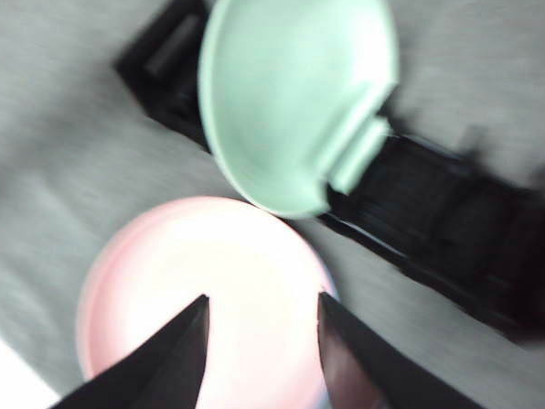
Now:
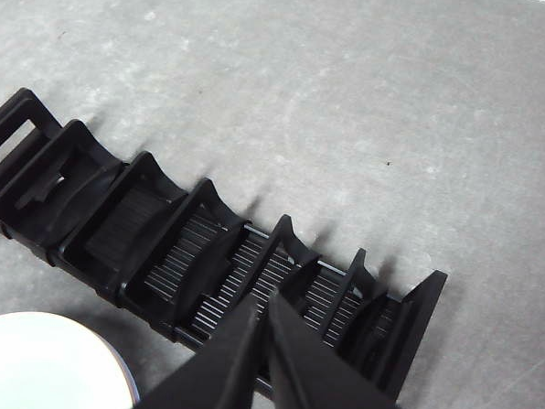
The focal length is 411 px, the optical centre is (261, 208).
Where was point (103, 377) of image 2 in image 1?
[277, 258]
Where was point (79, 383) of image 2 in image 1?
[254, 261]
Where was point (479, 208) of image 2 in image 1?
out of view
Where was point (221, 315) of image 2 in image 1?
[383, 215]
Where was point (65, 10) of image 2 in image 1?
out of view
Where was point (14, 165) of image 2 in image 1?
[180, 57]
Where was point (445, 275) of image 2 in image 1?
out of view
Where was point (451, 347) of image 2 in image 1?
out of view
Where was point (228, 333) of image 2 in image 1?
on the gripper
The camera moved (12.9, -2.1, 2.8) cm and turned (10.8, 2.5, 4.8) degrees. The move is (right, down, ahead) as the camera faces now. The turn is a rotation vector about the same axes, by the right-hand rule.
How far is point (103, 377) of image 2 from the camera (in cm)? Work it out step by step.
Same point in image 1: (277, 258)
Lens distortion: small
With the camera's turn undone = (277, 258) rotated by (-10.8, -2.5, -4.8) degrees = (267, 338)
Parallax in x = 267 - 103 = 164 px
Pixels from centre = 267 - 261 = 6 px
Depth = (focal length * move right - pixels from centre * move ahead) / parallax = (411 * 12.9 - 6 * 2.8) / 164 = (5301.9 - 16.8) / 164 = 5285.1 / 164 = 32.2 cm
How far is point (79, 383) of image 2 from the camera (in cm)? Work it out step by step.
Same point in image 1: (254, 261)
Lens distortion: small
With the camera's turn undone = (254, 261) rotated by (-10.8, -2.5, -4.8) degrees = (243, 344)
Parallax in x = 243 - 79 = 164 px
Pixels from centre = 243 - 261 = -18 px
Depth = (focal length * move right - pixels from centre * move ahead) / parallax = (411 * 12.9 - (-18) * 2.8) / 164 = (5301.9 - (-50.4)) / 164 = 5352.3 / 164 = 32.6 cm
